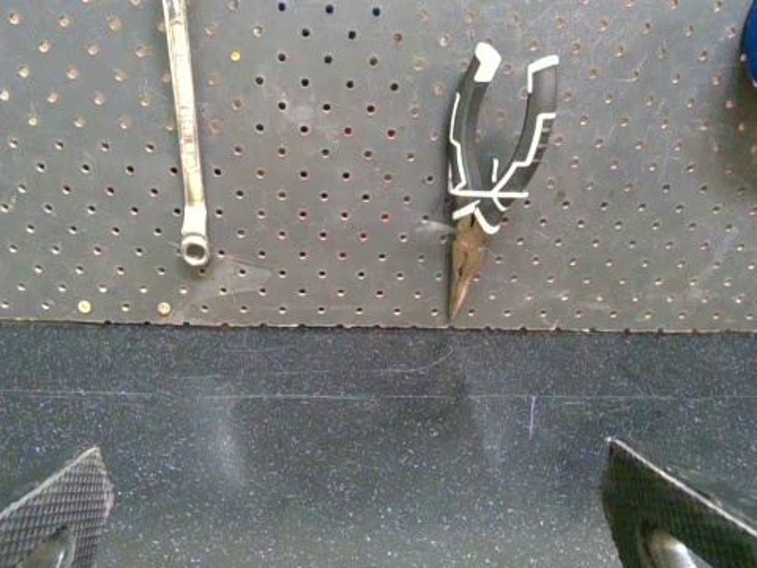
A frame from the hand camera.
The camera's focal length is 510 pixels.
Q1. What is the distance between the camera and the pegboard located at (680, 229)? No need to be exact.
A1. 0.34 m

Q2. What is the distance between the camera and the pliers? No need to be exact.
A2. 0.28 m

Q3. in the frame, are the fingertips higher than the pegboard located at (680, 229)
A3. no

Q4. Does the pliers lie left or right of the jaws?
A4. right

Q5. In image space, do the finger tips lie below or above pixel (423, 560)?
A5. above

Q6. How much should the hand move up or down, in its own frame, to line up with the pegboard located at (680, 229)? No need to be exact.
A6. 0.04 m down

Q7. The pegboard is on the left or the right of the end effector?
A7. right

